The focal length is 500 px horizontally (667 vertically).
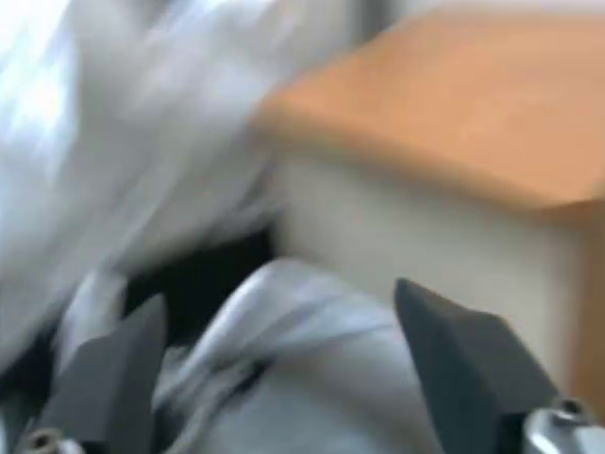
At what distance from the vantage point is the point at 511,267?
0.40 metres

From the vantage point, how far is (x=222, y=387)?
34.2 cm

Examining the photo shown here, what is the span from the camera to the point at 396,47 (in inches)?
26.76

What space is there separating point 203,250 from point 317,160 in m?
0.21

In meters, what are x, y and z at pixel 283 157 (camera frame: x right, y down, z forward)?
(-0.024, -0.062, 0.611)

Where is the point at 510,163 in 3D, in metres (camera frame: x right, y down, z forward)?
(0.151, -0.034, 0.393)

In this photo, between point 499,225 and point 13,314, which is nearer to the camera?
point 499,225

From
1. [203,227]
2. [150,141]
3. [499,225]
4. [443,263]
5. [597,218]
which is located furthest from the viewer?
[203,227]

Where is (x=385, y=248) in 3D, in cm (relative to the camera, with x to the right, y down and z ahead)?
(8.1, 1.7, 51.4)

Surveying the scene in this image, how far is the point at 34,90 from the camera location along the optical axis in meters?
0.43

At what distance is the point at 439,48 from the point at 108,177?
0.41 meters

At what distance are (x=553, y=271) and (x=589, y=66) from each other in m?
0.20

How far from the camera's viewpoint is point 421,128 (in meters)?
0.47

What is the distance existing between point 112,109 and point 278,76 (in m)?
0.27

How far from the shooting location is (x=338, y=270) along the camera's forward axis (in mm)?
592

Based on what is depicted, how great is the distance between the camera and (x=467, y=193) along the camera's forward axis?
39.3 centimetres

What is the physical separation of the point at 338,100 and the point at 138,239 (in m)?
0.25

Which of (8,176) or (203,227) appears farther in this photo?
(203,227)

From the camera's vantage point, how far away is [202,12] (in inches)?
25.50

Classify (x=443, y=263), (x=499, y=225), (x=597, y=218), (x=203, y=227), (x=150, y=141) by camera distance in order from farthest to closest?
(x=203, y=227)
(x=150, y=141)
(x=443, y=263)
(x=499, y=225)
(x=597, y=218)

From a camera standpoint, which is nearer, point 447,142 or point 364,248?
point 447,142

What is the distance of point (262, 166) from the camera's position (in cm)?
70.4

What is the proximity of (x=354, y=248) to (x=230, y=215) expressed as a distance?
0.678 feet
